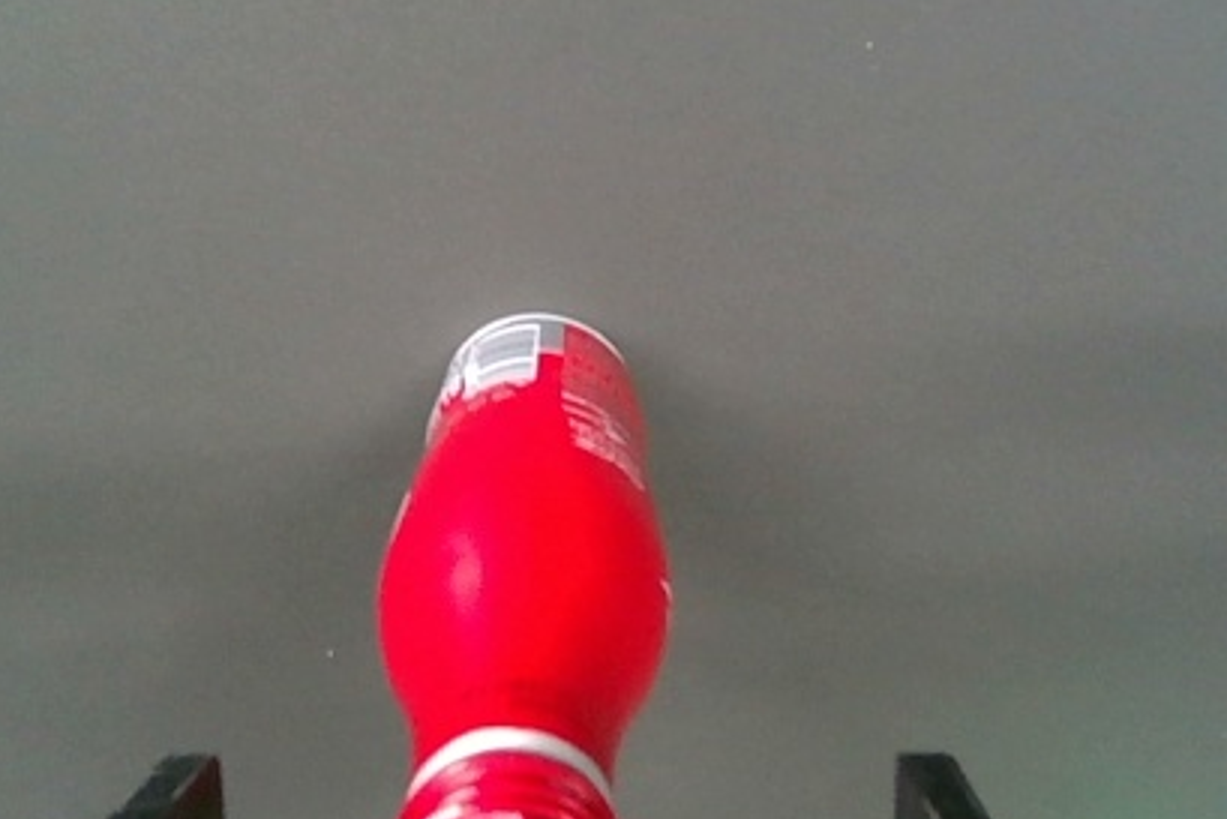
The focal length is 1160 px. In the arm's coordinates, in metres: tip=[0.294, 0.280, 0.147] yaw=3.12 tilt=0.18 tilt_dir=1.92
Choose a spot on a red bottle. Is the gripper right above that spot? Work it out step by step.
Red bottle: at (523, 586)
Going straight down, the gripper lands at: (547, 776)
Offset right in the image: about -0.002 m
Offset up in the image: about 0.014 m
Image right, in the arm's axes = (cos(yaw), sin(yaw)) = (cos(3.12), sin(3.12)) = (-1.000, 0.022)
Image up, in the arm's axes = (-sin(yaw), cos(yaw)) = (-0.022, -1.000)
Move = offset right * image right + offset up * image up = -0.002 * (-1.000, 0.022) + 0.014 * (-0.022, -1.000) = (0.002, -0.014) m
Goal = tip + move = (0.294, 0.280) + (0.002, -0.014) = (0.296, 0.266) m
Distance to move = sqrt(0.002^2 + (-0.014)^2) = 0.014 m
Lined up (within 0.02 m)? 0.014 < 0.02, so yes
